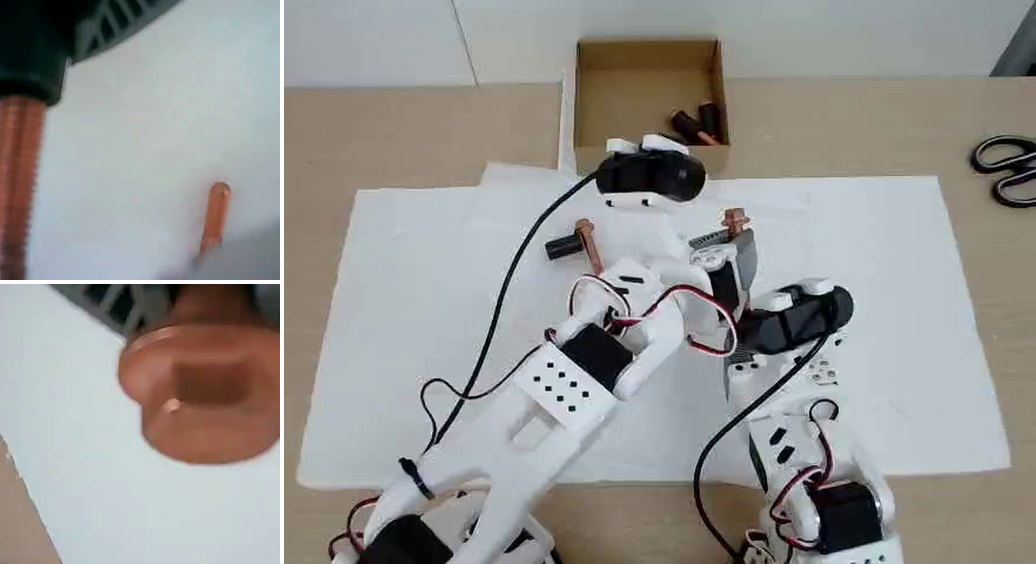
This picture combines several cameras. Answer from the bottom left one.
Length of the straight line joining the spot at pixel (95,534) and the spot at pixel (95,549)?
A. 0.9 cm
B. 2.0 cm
A. 0.9 cm
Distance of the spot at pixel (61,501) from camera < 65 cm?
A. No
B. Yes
B. Yes
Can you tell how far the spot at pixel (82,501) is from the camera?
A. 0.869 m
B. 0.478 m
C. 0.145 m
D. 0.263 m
D. 0.263 m
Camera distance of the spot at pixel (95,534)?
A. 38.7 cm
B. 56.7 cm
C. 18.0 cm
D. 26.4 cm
D. 26.4 cm
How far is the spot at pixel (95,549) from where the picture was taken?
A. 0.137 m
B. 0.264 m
B. 0.264 m
